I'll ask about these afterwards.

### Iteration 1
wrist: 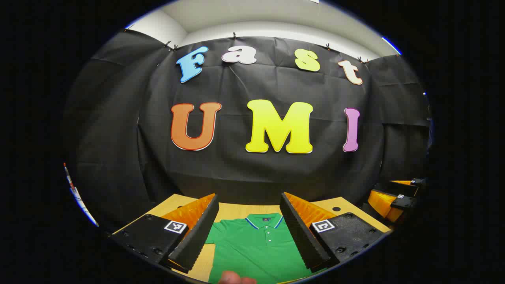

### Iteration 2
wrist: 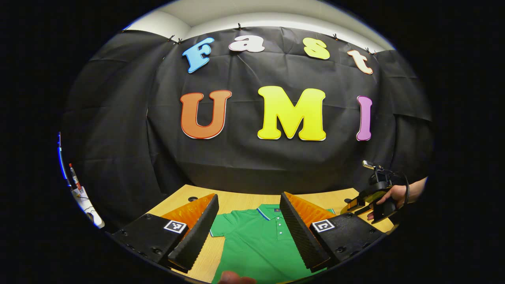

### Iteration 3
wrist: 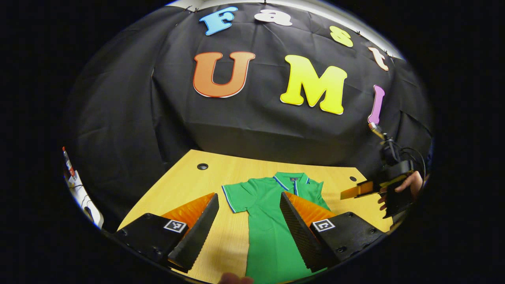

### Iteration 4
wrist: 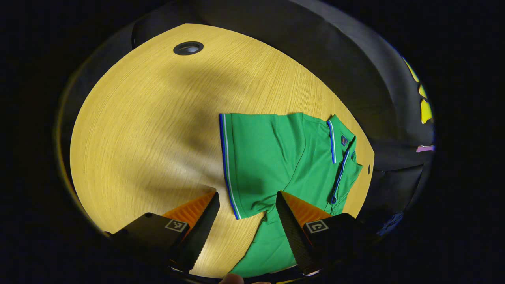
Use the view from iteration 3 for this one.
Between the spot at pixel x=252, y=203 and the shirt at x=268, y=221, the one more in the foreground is the shirt at x=268, y=221.
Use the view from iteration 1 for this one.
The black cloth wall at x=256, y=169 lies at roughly 0.639 meters from the camera.
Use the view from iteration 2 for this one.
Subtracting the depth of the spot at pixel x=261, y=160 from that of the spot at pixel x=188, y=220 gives -0.555 meters.
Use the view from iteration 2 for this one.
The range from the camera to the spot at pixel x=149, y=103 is 0.605 meters.
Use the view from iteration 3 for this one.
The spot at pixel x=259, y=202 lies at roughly 0.389 meters from the camera.
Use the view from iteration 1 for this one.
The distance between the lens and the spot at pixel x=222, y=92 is 0.667 meters.
